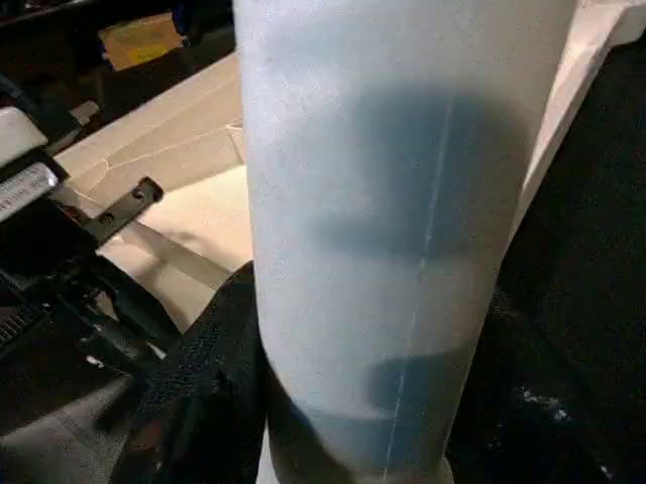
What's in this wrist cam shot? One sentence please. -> A pale, translucent-looking tubular part with a seam line and dark shadows on it fills the middle of the view, with black gripper-like parts near it, a cream-coloured tray or frame behind and a dark background.
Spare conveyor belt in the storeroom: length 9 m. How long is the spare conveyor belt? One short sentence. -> The spare conveyor belt is 9 m long.
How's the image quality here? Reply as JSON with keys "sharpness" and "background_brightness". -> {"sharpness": "soft", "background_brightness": "dark"}
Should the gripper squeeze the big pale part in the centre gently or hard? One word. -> Gently
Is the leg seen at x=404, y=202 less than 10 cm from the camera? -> Yes.
